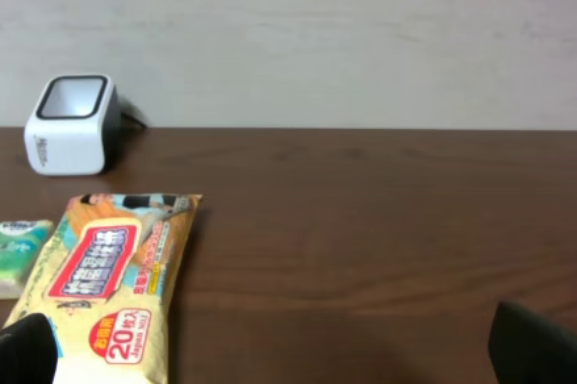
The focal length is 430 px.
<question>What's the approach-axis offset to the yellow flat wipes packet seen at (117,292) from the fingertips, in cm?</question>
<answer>15.5cm</answer>
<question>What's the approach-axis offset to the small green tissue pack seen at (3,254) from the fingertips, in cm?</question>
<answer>20.8cm</answer>
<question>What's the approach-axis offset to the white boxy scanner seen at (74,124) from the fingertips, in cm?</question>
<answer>38.5cm</answer>
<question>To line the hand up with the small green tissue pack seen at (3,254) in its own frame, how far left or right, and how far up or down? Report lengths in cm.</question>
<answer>left 20.5cm, down 11.0cm</answer>
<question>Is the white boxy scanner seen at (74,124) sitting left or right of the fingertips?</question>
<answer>left</answer>
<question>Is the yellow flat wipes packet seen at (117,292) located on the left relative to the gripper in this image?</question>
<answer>yes</answer>
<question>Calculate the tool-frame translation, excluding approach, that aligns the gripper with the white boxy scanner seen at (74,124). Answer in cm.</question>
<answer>left 21.3cm, down 5.5cm</answer>
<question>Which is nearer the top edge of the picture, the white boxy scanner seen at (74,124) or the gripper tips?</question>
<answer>the white boxy scanner seen at (74,124)</answer>
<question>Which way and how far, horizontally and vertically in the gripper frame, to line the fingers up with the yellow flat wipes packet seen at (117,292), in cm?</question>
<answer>left 9.7cm, down 10.5cm</answer>
